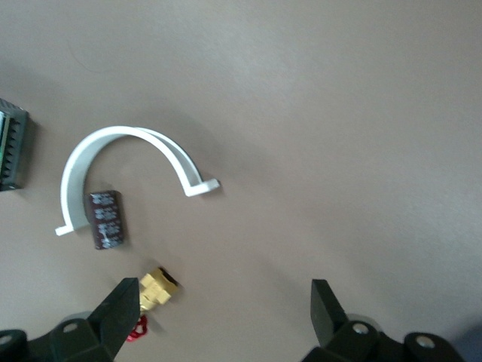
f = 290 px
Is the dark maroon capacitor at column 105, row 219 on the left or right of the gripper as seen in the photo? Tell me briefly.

Going by the photo, left.

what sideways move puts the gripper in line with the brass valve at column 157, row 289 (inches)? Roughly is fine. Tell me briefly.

3 inches left to line up with the brass valve at column 157, row 289.

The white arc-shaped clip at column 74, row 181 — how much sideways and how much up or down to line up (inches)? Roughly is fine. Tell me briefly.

7 inches left and 2 inches up.

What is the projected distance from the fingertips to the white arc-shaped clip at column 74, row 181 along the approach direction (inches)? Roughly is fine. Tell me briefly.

It's 7 inches.

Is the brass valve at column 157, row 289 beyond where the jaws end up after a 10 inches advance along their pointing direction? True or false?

False

